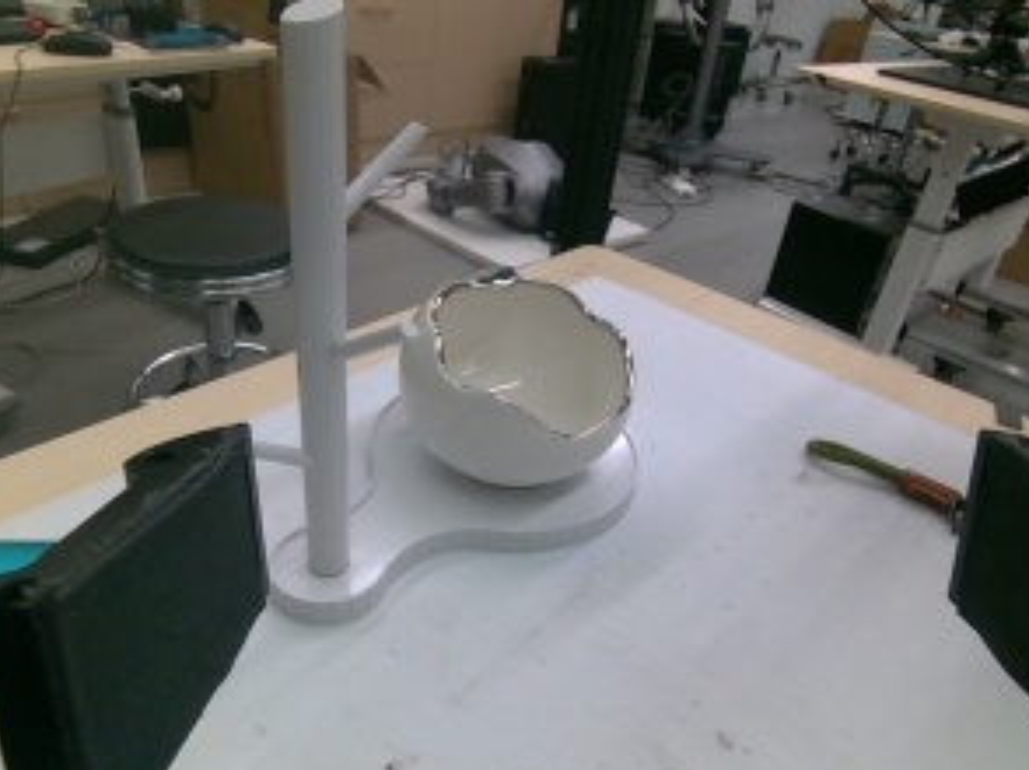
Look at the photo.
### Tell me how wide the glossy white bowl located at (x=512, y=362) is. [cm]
13.5 centimetres

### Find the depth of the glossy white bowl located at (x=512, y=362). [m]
0.477 metres

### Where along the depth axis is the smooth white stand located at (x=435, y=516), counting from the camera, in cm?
42.1 centimetres

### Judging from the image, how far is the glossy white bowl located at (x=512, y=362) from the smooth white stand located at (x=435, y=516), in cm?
11.3 centimetres

